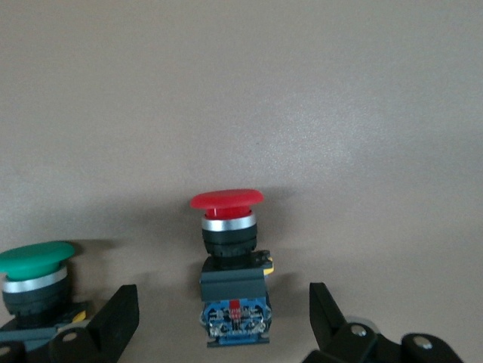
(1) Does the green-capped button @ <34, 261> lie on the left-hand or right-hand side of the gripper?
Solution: Left.
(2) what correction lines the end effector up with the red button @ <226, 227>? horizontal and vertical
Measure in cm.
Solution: 0.2 cm to the right, 3.9 cm up.
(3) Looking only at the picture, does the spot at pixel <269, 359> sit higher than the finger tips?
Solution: No.
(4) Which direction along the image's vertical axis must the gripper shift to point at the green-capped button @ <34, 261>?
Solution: Up.
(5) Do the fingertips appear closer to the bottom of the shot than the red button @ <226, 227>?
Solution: Yes.
